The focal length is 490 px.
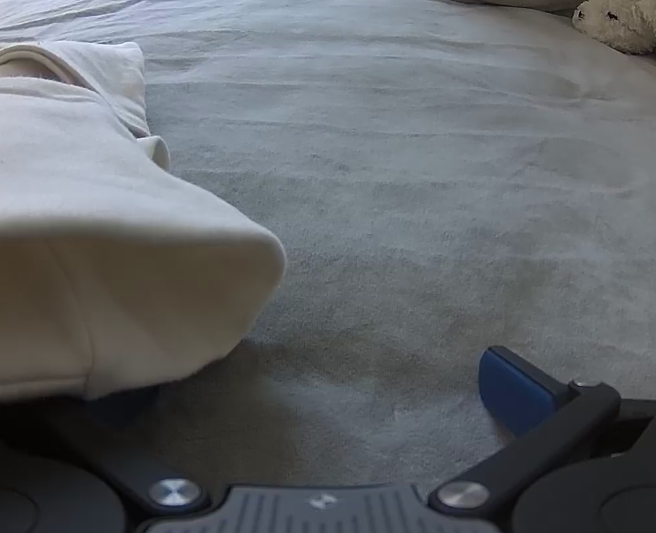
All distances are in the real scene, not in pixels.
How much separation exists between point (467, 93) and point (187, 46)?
0.760 feet

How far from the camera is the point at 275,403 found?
13.5 cm

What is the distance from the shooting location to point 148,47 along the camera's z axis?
1.216 ft

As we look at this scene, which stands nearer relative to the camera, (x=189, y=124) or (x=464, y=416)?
(x=464, y=416)

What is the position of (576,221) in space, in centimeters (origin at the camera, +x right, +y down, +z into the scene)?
(11.8, -2.0, 21.3)

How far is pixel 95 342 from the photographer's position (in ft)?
0.27

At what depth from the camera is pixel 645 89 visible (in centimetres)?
36.6

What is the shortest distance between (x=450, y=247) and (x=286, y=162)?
94mm

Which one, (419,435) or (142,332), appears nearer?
(142,332)

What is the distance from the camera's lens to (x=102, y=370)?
0.08 m

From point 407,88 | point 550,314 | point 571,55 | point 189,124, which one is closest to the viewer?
point 550,314

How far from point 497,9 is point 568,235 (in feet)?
1.51

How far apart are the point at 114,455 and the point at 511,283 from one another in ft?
0.50

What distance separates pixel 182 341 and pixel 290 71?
27.9cm

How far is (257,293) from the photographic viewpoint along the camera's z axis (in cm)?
10.8

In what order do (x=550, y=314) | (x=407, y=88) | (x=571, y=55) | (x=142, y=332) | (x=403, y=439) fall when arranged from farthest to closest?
(x=571, y=55)
(x=407, y=88)
(x=550, y=314)
(x=403, y=439)
(x=142, y=332)

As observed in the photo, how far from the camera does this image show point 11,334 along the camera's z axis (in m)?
0.07

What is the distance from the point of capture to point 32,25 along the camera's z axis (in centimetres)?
46.3

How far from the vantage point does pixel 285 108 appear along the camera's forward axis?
28.9 cm

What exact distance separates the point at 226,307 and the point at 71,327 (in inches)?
1.40

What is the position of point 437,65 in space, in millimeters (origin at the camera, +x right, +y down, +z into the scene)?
(87, -157, 359)

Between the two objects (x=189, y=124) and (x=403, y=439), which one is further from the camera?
(x=189, y=124)

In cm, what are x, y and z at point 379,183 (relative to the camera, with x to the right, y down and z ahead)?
(2.4, -3.8, 22.6)
